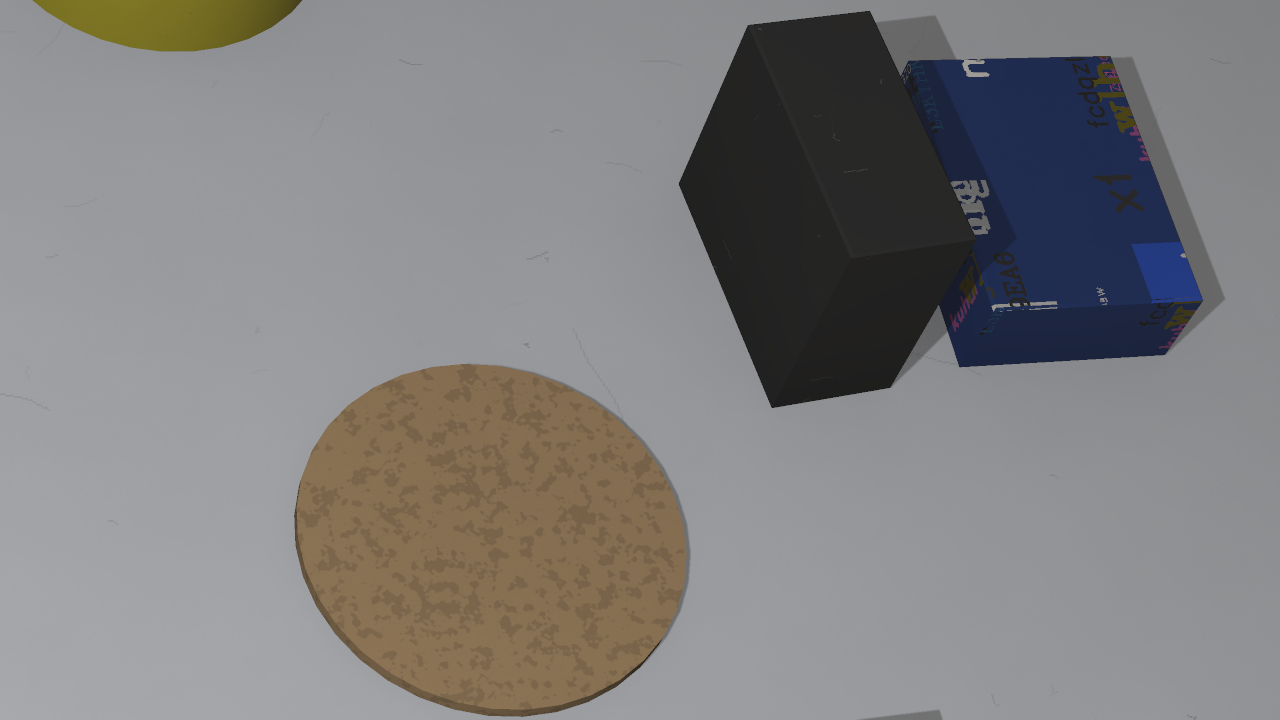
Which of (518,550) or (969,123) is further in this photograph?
(969,123)

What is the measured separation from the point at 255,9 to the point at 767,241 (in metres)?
0.162

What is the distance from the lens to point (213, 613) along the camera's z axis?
772 millimetres

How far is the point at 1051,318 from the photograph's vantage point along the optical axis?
0.862 meters

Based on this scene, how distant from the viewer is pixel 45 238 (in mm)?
822

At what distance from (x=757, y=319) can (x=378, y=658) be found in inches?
6.02

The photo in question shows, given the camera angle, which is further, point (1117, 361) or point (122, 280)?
point (1117, 361)

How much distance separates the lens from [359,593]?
78.1 centimetres

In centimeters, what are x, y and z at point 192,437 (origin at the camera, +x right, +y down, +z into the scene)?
(-11.7, 2.0, 79.9)

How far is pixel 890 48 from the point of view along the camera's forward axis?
0.938 meters

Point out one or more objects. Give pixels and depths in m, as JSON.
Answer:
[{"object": "box", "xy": [823, 208], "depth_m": 0.802}]

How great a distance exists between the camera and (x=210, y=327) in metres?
0.819

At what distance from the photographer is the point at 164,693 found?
756mm

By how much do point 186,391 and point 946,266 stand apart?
20.4 centimetres

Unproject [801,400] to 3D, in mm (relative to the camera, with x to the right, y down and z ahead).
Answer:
(45, 11, 852)

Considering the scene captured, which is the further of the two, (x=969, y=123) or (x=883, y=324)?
(x=969, y=123)

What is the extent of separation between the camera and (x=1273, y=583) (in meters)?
0.861

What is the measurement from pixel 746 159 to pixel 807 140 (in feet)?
0.116
